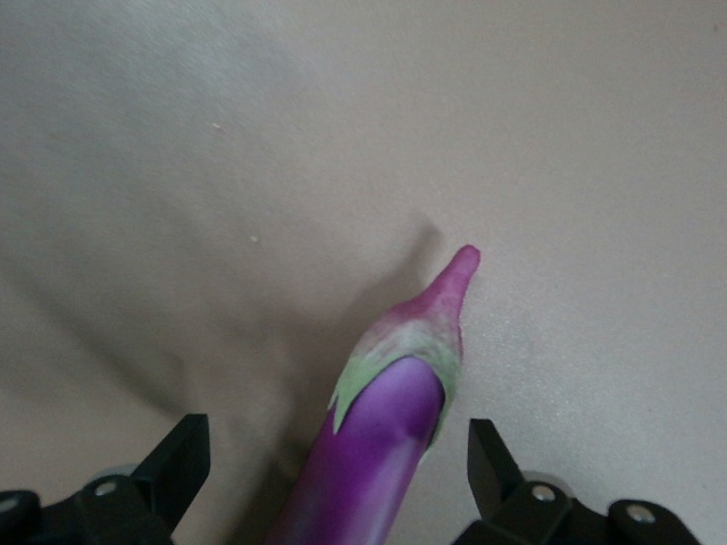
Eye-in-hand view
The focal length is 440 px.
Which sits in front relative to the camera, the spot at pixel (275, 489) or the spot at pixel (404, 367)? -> The spot at pixel (404, 367).
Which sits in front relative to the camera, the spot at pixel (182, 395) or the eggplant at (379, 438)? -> The eggplant at (379, 438).
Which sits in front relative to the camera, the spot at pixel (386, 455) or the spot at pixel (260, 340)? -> The spot at pixel (386, 455).
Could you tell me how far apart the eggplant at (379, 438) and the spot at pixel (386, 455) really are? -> 0.2 in.
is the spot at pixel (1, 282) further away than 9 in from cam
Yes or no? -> No.
